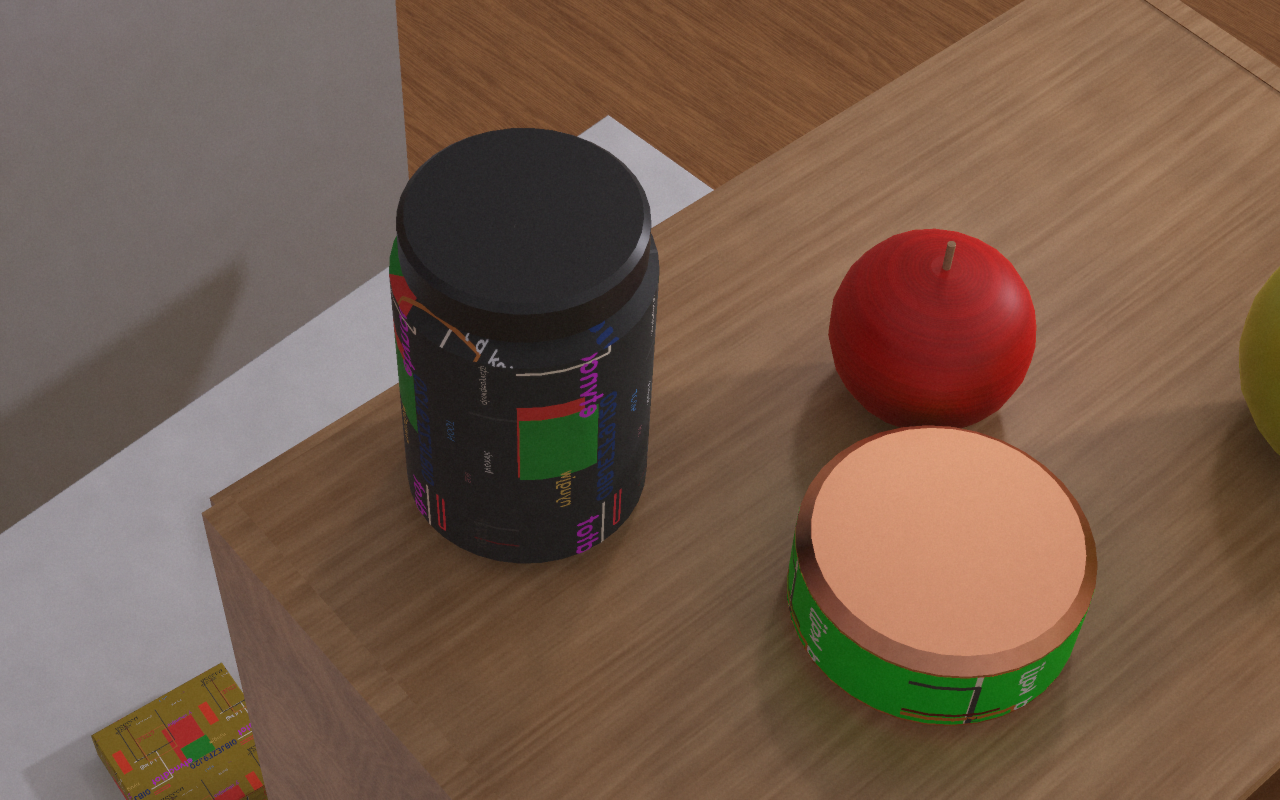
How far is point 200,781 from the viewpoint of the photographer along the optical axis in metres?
1.084

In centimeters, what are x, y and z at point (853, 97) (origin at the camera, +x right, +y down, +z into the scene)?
(28.7, -40.7, 273.8)

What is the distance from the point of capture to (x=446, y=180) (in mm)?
535

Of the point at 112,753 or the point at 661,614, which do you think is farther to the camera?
the point at 112,753

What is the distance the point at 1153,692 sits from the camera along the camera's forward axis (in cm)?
58.1

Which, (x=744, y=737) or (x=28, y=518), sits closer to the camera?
(x=744, y=737)

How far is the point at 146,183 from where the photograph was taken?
1.498m

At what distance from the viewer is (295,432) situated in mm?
1259

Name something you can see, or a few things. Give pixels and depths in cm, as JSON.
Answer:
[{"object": "box", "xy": [186, 745], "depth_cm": 109.7}, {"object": "can", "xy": [940, 574], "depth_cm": 56.2}]

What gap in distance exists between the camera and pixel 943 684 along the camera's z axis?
55.0 centimetres

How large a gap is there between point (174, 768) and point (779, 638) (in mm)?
592

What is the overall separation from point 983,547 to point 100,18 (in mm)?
967

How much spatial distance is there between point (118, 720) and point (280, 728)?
466mm

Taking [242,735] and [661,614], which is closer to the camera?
[661,614]

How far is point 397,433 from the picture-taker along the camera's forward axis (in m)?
0.629

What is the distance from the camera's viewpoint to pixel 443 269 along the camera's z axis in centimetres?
51.6

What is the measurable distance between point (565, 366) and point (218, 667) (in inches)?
25.91

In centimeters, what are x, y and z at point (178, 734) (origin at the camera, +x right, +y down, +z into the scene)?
(-25.0, 18.1, 110.1)
